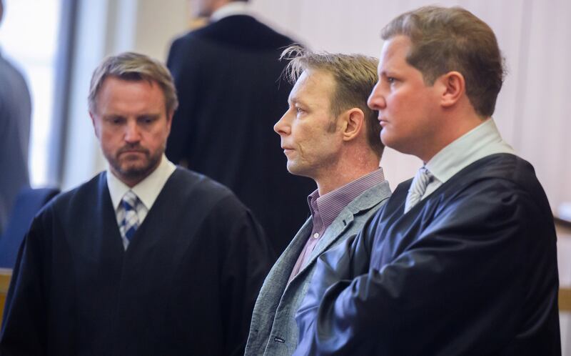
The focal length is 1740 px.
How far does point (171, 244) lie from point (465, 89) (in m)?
1.89

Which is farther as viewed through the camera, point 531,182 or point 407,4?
point 407,4

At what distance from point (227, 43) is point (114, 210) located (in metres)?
1.44

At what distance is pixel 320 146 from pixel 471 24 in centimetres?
95

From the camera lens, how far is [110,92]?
4922 millimetres

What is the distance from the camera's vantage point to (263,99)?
5879 mm

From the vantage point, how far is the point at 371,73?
12.6 ft

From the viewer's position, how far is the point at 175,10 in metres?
8.36

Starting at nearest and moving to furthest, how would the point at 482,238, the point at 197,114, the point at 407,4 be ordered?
the point at 482,238 → the point at 197,114 → the point at 407,4

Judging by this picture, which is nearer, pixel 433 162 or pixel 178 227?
pixel 433 162

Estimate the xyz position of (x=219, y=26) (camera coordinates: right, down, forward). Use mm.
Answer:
(-229, -524, 6043)

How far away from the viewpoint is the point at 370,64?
12.7ft

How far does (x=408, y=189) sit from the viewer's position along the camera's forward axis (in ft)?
10.2

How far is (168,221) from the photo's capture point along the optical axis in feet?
15.4

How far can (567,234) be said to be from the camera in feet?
25.9

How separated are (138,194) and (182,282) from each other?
1.10ft

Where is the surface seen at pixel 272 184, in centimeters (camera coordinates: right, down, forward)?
(-4, 2, 591)

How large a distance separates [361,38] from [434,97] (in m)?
5.62

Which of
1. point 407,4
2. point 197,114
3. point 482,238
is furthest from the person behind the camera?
point 407,4

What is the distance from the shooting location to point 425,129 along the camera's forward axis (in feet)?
9.48

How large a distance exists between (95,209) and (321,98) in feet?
3.97

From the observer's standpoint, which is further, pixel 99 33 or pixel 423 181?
pixel 99 33

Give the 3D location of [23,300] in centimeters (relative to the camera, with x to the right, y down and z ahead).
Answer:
(-70, 33, 467)
